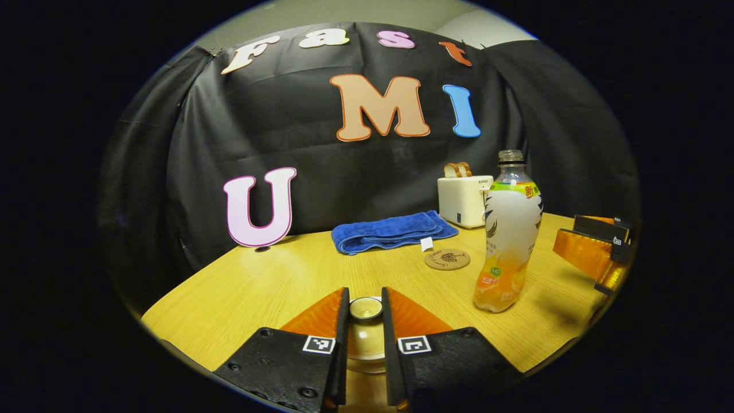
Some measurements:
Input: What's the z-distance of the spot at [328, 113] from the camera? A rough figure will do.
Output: 0.57 m
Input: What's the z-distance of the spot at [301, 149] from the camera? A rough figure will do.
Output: 0.59 m
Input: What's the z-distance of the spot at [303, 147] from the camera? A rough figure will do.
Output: 0.59 m
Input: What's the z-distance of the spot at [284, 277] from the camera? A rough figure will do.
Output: 0.32 m
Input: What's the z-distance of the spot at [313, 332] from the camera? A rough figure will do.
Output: 0.08 m
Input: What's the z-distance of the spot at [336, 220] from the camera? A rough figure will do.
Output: 0.66 m
